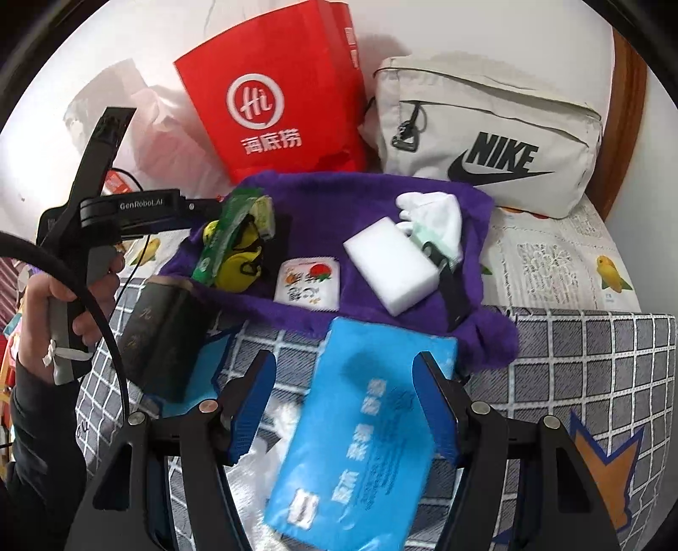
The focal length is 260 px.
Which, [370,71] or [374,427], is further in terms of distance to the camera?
[370,71]

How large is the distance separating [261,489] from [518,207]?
1.406ft

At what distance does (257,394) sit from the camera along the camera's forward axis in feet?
0.293

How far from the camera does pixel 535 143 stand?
0.699 ft

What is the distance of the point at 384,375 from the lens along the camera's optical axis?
0.150m

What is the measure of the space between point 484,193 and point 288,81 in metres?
0.269

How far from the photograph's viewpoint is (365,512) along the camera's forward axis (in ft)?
0.344

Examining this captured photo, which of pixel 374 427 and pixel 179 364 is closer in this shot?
pixel 374 427

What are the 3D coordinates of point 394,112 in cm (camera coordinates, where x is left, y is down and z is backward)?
(-6.2, -21.9, -26.8)

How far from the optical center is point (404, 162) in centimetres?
29.3

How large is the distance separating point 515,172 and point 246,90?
0.351 metres

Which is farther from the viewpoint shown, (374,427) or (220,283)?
(220,283)

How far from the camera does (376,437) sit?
130mm

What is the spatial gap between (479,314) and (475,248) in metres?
0.077

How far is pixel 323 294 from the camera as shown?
25.3 cm

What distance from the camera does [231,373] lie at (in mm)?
229

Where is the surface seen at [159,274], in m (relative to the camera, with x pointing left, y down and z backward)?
(0.211, -0.015, -0.243)

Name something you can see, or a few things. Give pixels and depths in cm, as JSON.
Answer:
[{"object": "blue tissue pack", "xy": [360, 428], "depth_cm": 13.5}]
